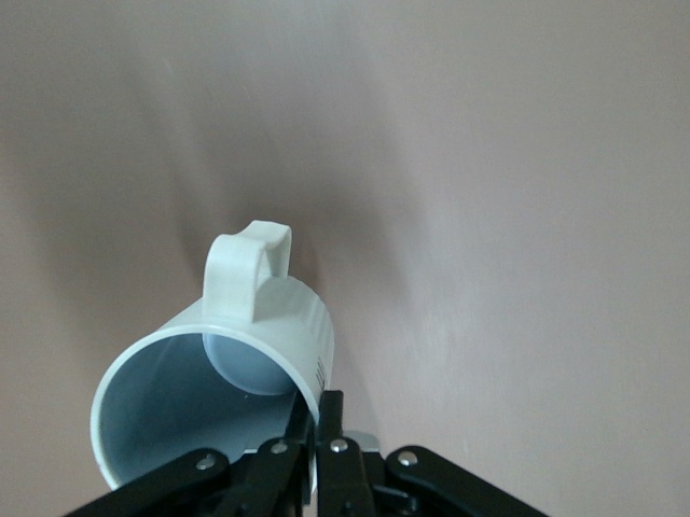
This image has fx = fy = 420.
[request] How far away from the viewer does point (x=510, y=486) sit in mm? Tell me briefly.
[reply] Relative to the camera, point (x=510, y=486) sits at a depth of 287 millimetres.
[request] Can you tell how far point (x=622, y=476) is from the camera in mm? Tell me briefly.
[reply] Point (x=622, y=476) lies at roughly 280 millimetres from the camera.
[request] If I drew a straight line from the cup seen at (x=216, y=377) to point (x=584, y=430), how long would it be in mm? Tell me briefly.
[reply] The vector from the cup seen at (x=216, y=377) to point (x=584, y=430) has a length of 244 millimetres.
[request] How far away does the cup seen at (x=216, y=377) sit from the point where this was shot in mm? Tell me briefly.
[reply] From the viewpoint of this photo, the cup seen at (x=216, y=377) is 210 millimetres away.
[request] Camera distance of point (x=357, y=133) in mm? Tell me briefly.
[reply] The depth of point (x=357, y=133) is 279 millimetres.
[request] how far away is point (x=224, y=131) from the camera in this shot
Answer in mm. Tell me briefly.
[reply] The z-distance from the camera to point (x=224, y=131) is 286 millimetres.
